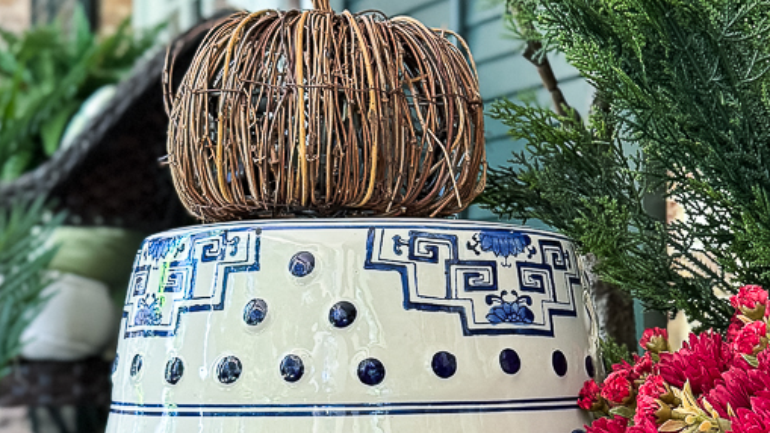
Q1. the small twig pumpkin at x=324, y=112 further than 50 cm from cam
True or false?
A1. True.

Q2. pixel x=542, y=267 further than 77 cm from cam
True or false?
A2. True.

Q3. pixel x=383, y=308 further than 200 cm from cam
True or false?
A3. False.

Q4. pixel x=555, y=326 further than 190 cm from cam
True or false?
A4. False.

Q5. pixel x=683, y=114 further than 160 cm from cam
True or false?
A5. False.

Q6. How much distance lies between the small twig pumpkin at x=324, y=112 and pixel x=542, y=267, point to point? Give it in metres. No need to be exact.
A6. 0.16

